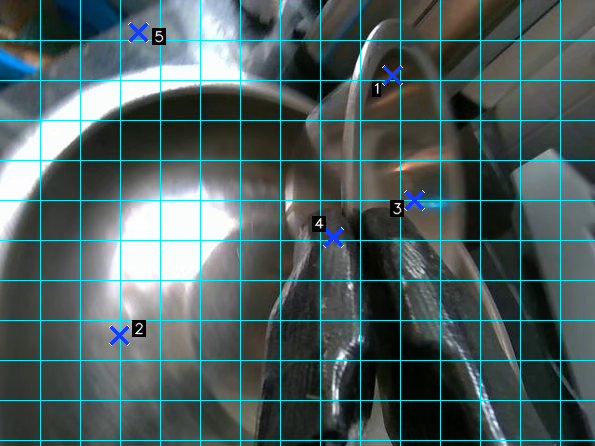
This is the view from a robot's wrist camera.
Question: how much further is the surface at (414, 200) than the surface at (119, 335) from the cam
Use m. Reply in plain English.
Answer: Looks like 0.068 m.

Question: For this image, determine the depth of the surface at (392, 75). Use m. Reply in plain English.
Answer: About 0.165 m from the camera.

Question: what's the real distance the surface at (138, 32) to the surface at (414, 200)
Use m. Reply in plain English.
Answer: Around 0.172 m, point to point.

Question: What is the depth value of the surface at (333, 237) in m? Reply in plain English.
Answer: I'd estimate 0.073 m.

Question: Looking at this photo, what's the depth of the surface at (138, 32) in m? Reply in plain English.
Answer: About 0.200 m.

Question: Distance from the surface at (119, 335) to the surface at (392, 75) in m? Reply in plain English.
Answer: My estimate is 0.150 m.

